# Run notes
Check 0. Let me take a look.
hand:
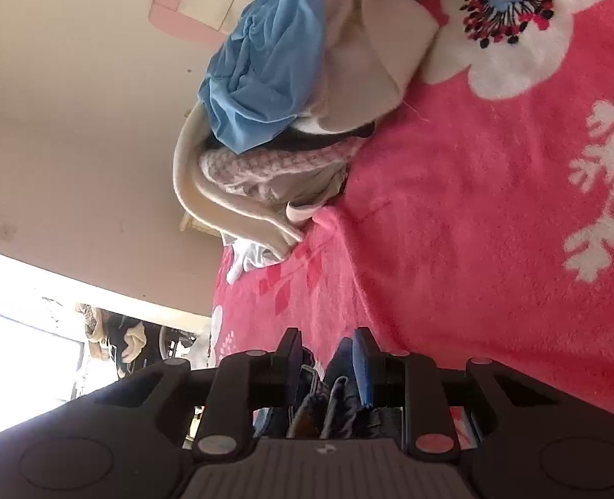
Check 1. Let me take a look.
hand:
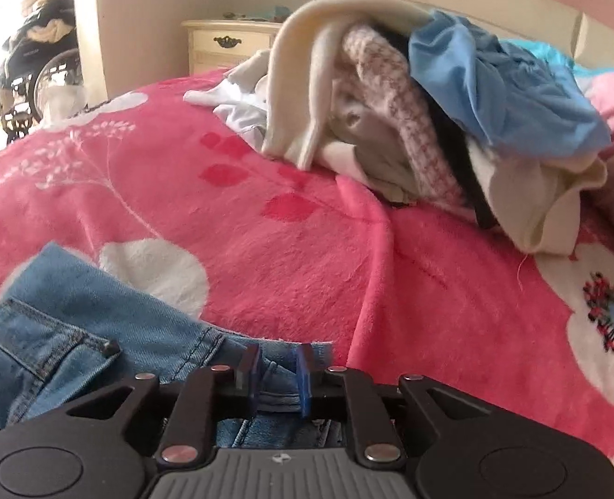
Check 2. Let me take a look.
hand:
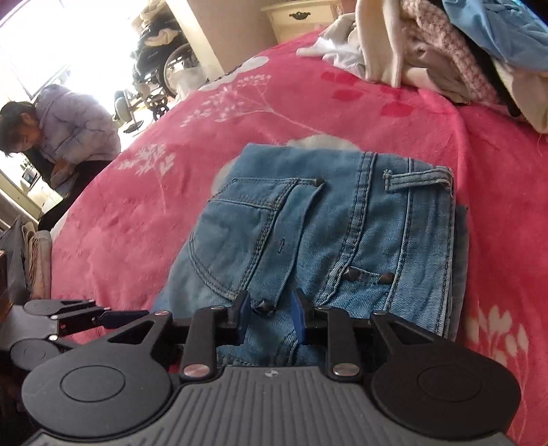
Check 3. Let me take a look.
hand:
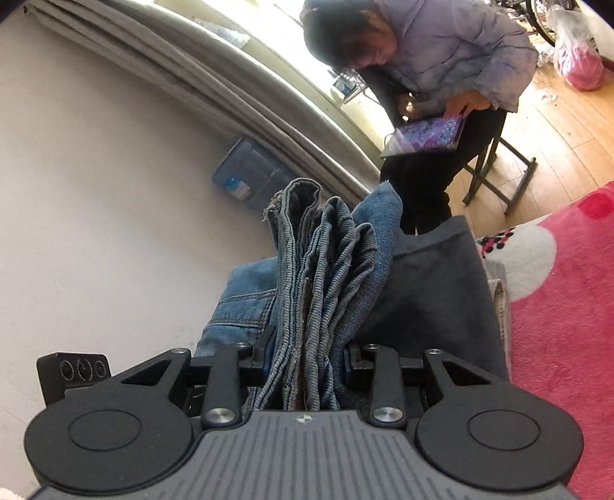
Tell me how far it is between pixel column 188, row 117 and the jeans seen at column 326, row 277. 1274 mm
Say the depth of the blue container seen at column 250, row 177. 1002 mm
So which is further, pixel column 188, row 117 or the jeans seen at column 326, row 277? Pixel column 188, row 117
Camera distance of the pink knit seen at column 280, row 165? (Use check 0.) 374 mm
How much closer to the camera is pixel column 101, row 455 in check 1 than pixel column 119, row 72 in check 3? 824 mm
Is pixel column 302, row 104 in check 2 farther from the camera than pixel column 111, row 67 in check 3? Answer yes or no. No
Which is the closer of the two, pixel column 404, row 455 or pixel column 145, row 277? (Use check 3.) Pixel column 404, row 455
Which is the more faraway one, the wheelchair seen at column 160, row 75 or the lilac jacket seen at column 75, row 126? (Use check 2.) The wheelchair
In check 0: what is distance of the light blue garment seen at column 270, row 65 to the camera 325 mm
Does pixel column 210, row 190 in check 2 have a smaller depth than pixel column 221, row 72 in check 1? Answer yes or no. Yes
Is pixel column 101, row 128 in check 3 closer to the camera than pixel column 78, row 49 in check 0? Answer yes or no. Yes
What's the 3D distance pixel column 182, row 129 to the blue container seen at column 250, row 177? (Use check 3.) 421 mm
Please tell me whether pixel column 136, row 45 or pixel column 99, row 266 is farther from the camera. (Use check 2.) Pixel column 136, row 45
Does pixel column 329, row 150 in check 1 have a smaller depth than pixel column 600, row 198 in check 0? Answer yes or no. No
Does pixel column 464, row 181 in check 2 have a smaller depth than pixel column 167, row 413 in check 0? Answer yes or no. No
